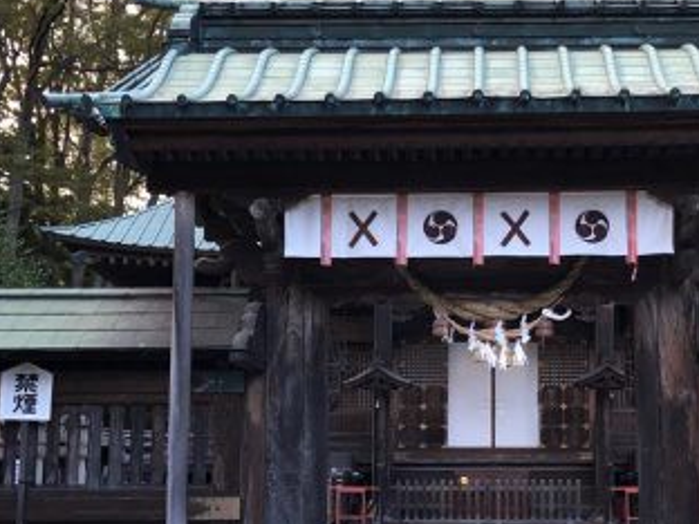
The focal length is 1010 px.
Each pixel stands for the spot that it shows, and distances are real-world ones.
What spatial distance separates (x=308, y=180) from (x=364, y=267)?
3.51 ft

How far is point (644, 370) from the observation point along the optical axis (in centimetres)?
893

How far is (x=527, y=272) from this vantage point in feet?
31.5

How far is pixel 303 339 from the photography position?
9.38 meters

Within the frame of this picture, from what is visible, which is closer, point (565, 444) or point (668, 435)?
point (668, 435)

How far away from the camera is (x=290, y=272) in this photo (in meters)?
9.44

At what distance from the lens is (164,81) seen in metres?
8.73

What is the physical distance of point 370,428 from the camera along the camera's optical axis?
2203cm

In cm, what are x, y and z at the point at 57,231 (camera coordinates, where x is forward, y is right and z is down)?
(1720, -465, -44)

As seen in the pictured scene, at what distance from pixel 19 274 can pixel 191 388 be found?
16935 millimetres

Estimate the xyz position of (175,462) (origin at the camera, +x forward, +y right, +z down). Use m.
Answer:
(8.27, -1.37, 1.62)

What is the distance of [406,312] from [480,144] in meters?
14.2

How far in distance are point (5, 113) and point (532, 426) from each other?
18.3 meters

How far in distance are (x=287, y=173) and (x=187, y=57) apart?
1.50 metres

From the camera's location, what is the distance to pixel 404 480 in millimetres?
21661

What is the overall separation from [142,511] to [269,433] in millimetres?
1351

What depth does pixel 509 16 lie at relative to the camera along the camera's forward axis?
942 cm

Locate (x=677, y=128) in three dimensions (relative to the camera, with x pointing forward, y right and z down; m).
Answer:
(7.86, 2.59, -1.05)

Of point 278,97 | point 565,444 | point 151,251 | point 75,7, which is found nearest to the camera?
point 278,97

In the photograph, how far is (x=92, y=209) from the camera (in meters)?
30.2

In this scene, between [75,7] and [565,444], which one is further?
[75,7]

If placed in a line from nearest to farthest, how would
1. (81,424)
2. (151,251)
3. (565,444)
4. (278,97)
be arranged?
(278,97), (81,424), (151,251), (565,444)

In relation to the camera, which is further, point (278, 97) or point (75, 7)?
point (75, 7)
